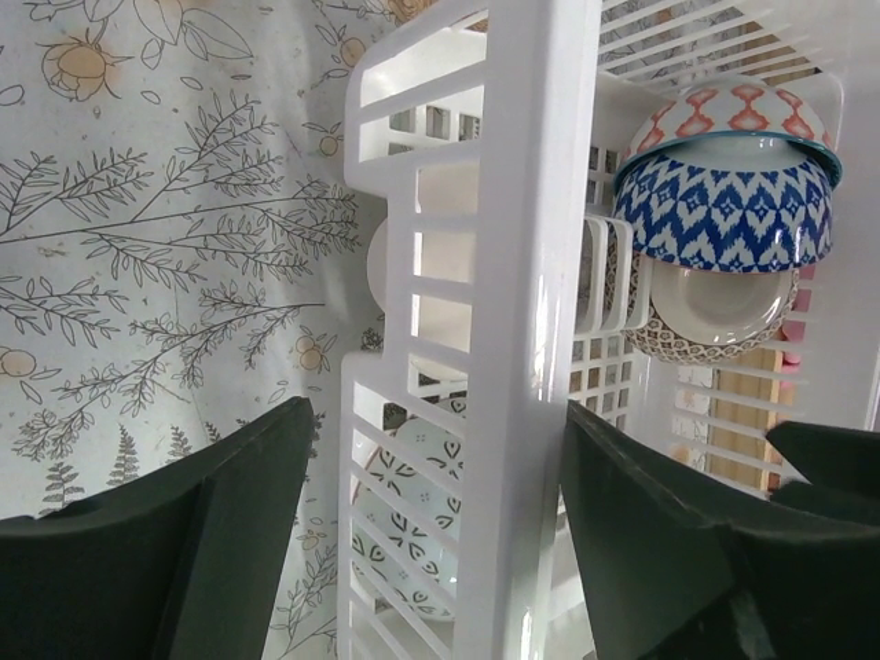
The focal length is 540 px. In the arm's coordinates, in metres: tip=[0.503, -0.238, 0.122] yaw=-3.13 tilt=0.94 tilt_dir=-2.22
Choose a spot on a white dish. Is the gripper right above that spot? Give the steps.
White dish: at (710, 308)
Where the gripper would land: (430, 401)
Gap right in the image ≈ 0.209 m
Gap up in the image ≈ 0.006 m
Image right, in the arm's axes = (cos(yaw), sin(yaw)) = (cos(-3.13), sin(-3.13)) = (-1.000, -0.012)
Image up, in the arm's axes = (-sin(yaw), cos(yaw)) = (0.012, -1.000)
Move = gap right × image right + gap up × image up = 0.209 × (-1.000, -0.012) + 0.006 × (0.012, -1.000) = (-0.209, -0.009) m
Goal = tip + move = (0.503, -0.238) + (-0.209, -0.009) = (0.294, -0.247) m
Length of the move = √((-0.209)² + (-0.009)²) = 0.209 m
Lined up (within 0.02 m)? 0.209 ≥ 0.02, so no
